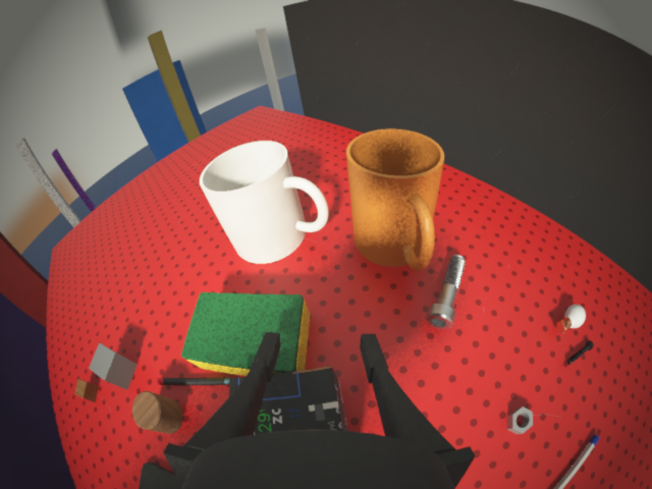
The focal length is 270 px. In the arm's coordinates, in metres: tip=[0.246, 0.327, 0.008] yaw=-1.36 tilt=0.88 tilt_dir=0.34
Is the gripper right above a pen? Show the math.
Pen: pixel (194, 381)
Going straight down, the gripper lands at: (329, 360)
Error right in the image ≈ -0.118 m
Error up in the image ≈ -0.027 m
Image right, in the arm's axes = (cos(yaw), sin(yaw)) = (cos(-1.36), sin(-1.36)) = (0.209, -0.978)
Image up, in the arm's axes = (-sin(yaw), cos(yaw)) = (0.978, 0.209)
Move = error right × image right + error up × image up = -0.118 × (0.209, -0.978) + (-0.027) × (0.978, 0.209) = (-0.051, 0.110) m
Target = tip + move = (0.246, 0.327) + (-0.051, 0.110) = (0.195, 0.437) m
Length of the move = √((-0.051)² + 0.110²) = 0.121 m
Lined up (within 0.02 m)? 0.121 ≥ 0.02, so no
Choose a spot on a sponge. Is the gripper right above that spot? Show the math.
Sponge: pixel (242, 329)
Going straight down, the gripper lands at: (329, 360)
Error right in the image ≈ -0.063 m
Error up in the image ≈ 0.015 m
Image right, in the arm's axes = (cos(yaw), sin(yaw)) = (cos(-1.36), sin(-1.36)) = (0.209, -0.978)
Image up, in the arm's axes = (-sin(yaw), cos(yaw)) = (0.978, 0.209)
Move = error right × image right + error up × image up = -0.063 × (0.209, -0.978) + 0.015 × (0.978, 0.209) = (0.002, 0.065) m
Target = tip + move = (0.246, 0.327) + (0.002, 0.065) = (0.248, 0.392) m
Length of the move = √(0.002² + 0.065²) = 0.065 m
Lined up (within 0.02 m)? 0.065 ≥ 0.02, so no
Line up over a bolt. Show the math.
Bolt: pixel (447, 295)
Going straight down, the gripper lands at: (329, 360)
Error right in the image ≈ 0.103 m
Error up in the image ≈ 0.039 m
Image right, in the arm's axes = (cos(yaw), sin(yaw)) = (cos(-1.36), sin(-1.36)) = (0.209, -0.978)
Image up, in the arm's axes = (-sin(yaw), cos(yaw)) = (0.978, 0.209)
Move = error right × image right + error up × image up = 0.103 × (0.209, -0.978) + 0.039 × (0.978, 0.209) = (0.060, -0.093) m
Target = tip + move = (0.246, 0.327) + (0.060, -0.093) = (0.306, 0.234) m
Length of the move = √(0.060² + (-0.093)²) = 0.111 m
Lined up before moving (within 0.02 m)? 0.111 ≥ 0.02, so no
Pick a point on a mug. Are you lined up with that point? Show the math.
Mug: pixel (393, 196)
Going straight down, the gripper lands at: (329, 360)
Error right in the image ≈ 0.059 m
Error up in the image ≈ 0.090 m
Image right, in the arm's axes = (cos(yaw), sin(yaw)) = (cos(-1.36), sin(-1.36)) = (0.209, -0.978)
Image up, in the arm's axes = (-sin(yaw), cos(yaw)) = (0.978, 0.209)
Move = error right × image right + error up × image up = 0.059 × (0.209, -0.978) + 0.090 × (0.978, 0.209) = (0.100, -0.039) m
Target = tip + move = (0.246, 0.327) + (0.100, -0.039) = (0.346, 0.288) m
Length of the move = √(0.100² + (-0.039)²) = 0.107 m
Lined up (within 0.02 m)? 0.107 ≥ 0.02, so no
